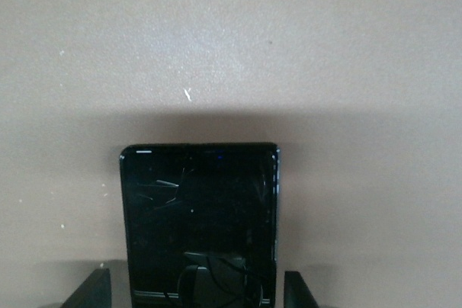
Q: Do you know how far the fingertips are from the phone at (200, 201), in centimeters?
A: 5.8
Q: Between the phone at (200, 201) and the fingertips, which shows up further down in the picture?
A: the fingertips
